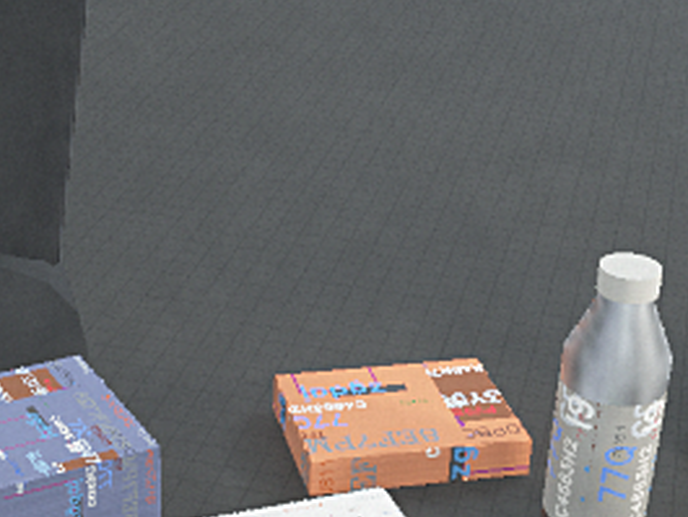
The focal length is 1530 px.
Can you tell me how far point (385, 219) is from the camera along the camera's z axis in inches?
46.55

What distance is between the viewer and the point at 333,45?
5.157 ft

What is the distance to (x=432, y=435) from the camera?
0.86 m

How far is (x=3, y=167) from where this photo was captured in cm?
69.2

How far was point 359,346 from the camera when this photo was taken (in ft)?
3.27

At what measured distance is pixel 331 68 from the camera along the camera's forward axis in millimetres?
1505
